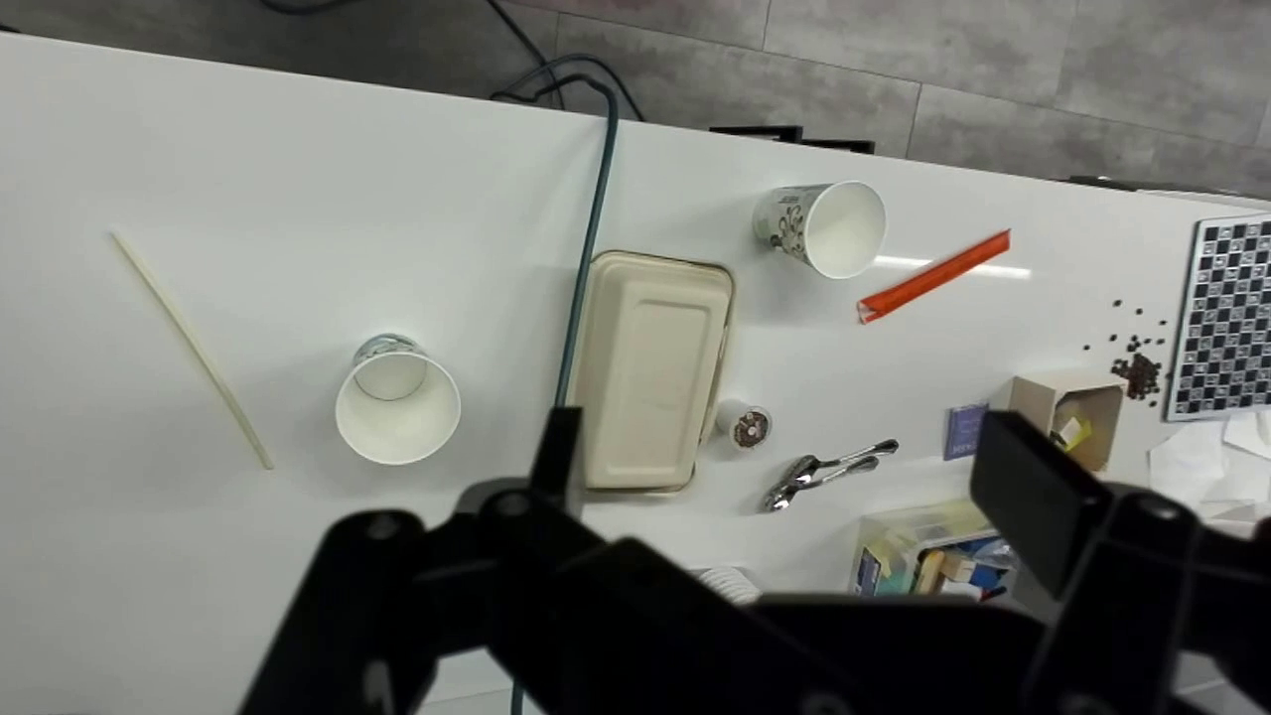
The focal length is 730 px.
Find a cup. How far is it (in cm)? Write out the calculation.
Location: (399, 393)
Opposite edges: (353, 450), (433, 360)
Size in the image = √((433 - 353)² + (450 - 360)²) = 120 px
Physical size ≈ 8.8 cm
Distance from the camera = focal length × physical size / size in the image = 730 × 8.8 / 120 = 53.5 cm
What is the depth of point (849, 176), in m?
0.754
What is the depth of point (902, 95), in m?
1.751
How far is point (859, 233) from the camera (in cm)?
65.5
